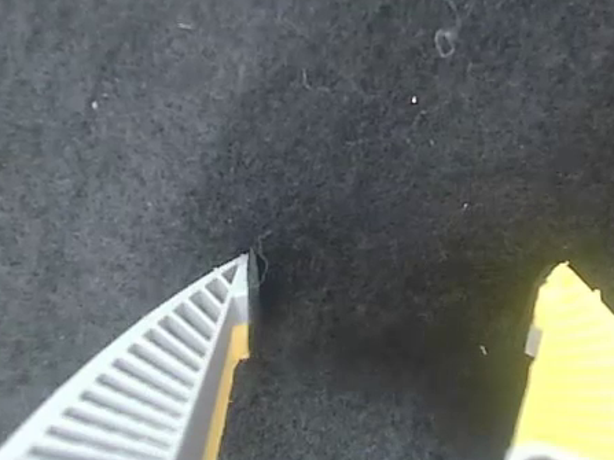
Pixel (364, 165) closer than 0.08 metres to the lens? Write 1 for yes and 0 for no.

0

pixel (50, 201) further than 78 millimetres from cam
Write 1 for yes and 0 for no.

1

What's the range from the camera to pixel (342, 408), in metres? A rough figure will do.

0.14 metres.

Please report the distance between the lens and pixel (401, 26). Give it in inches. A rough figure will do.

5 inches.

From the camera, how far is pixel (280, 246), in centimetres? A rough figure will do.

13 centimetres.

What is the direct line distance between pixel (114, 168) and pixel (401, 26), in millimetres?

64 millimetres.

